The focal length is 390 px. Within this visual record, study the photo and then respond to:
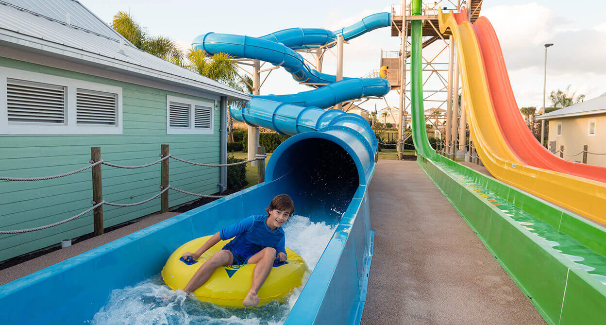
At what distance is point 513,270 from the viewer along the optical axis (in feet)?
14.7

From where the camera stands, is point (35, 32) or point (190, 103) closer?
point (35, 32)

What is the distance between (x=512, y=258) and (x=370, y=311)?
200cm

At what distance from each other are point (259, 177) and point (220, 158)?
2.16 metres

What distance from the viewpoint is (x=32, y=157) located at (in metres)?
5.50

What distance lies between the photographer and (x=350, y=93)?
59.9ft

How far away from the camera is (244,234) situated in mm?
3836

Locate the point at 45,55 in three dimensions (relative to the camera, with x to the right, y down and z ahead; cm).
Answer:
(-360, -150, 549)

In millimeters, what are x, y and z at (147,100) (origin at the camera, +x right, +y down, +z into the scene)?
(-3089, -1228, 7824)

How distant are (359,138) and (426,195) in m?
2.26

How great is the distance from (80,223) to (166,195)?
1.38 m

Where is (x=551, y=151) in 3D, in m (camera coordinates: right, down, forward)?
(12.15, -0.55, 19.19)

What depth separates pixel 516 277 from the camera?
4.37 metres

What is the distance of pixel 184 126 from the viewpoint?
9164mm

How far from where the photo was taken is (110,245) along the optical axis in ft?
11.2

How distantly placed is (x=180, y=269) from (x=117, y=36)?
7.58 meters

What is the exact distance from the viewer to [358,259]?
413cm

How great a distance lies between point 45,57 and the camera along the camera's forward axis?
5.54 meters

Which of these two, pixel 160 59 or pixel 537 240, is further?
pixel 160 59

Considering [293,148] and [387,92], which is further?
[387,92]

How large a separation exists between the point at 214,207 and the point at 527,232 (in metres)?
3.58

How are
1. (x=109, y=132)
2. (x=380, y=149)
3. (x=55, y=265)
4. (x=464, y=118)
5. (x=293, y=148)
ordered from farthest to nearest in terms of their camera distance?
(x=380, y=149) > (x=464, y=118) > (x=293, y=148) > (x=109, y=132) > (x=55, y=265)

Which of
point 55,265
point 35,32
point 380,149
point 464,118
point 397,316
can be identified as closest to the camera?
point 55,265
